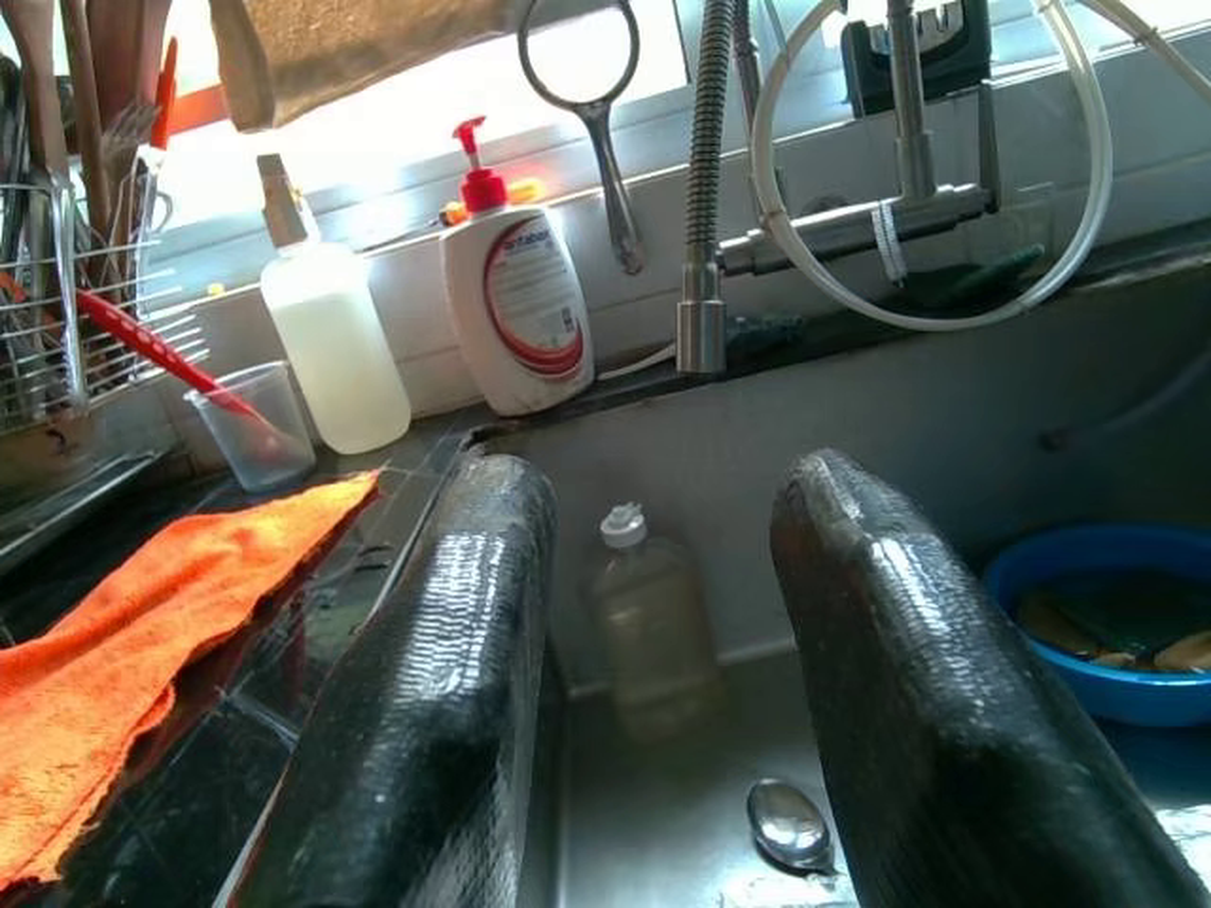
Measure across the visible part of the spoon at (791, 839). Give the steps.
Physical size ≈ 5.5 cm
Edge pixels: (781, 782), (798, 872)
Size in the image = sqrt((798 - 781)^2 + (872 - 782)^2) = 92 px
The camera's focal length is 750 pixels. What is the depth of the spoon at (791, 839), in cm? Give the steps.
Distance = focal length * physical size / size in the image = 750 * 5.5 / 92 = 44.8 cm
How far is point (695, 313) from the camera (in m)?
0.35
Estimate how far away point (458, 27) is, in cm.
50.0
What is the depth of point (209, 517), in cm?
45.6
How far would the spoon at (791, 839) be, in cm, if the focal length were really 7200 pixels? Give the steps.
Distance = focal length * physical size / size in the image = 7200 * 5.5 / 92 = 430.4 cm
